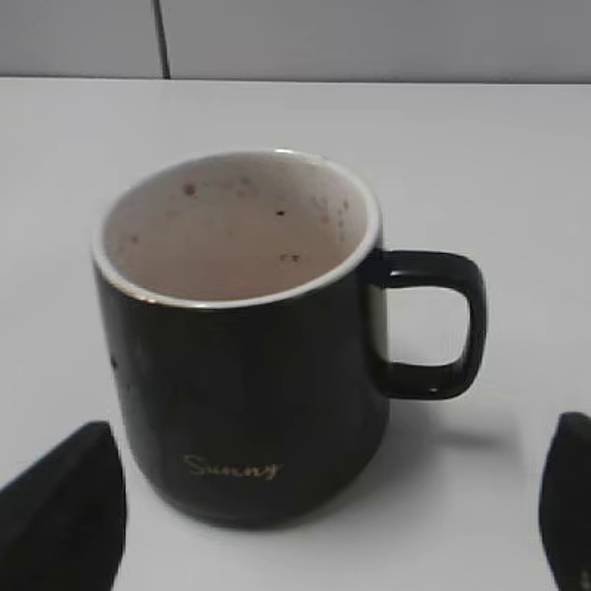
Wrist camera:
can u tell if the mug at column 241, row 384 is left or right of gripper left
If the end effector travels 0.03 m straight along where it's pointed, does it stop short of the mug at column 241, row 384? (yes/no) Yes
